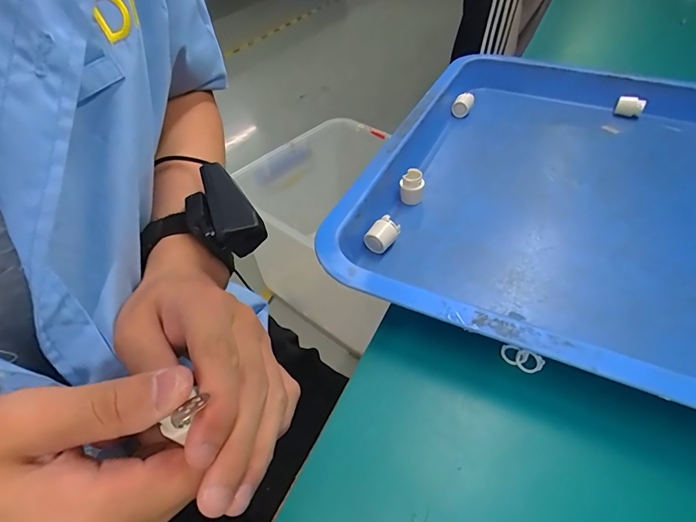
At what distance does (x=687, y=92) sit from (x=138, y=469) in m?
0.60

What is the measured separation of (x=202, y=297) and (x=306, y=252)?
0.85 m

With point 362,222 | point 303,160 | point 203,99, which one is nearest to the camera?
point 362,222

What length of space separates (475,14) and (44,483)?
1.41m

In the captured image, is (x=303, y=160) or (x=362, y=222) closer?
(x=362, y=222)

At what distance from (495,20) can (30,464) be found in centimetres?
137.4

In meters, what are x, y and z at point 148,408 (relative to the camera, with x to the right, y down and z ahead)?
(-0.074, 0.055, 0.150)

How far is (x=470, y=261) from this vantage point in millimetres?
313

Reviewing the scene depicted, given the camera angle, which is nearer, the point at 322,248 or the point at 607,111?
the point at 322,248

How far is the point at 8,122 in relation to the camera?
0.515 ft

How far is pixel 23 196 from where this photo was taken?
0.17 m

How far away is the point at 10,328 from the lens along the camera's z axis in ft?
0.69

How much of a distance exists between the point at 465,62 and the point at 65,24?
44.1 cm

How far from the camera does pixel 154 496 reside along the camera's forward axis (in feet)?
0.48

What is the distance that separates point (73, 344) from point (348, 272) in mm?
165

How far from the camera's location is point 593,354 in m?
0.21

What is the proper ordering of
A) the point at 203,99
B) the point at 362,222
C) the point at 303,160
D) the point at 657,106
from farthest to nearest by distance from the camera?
the point at 303,160 > the point at 657,106 > the point at 203,99 > the point at 362,222

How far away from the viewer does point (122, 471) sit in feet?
0.49

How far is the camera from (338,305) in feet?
3.37

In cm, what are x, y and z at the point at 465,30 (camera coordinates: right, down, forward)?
(35.7, -70.2, 122.4)

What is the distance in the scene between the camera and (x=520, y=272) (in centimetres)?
29.6

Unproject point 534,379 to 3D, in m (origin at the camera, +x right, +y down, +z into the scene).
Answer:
(0.115, 0.073, 0.248)

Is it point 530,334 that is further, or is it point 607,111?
point 607,111
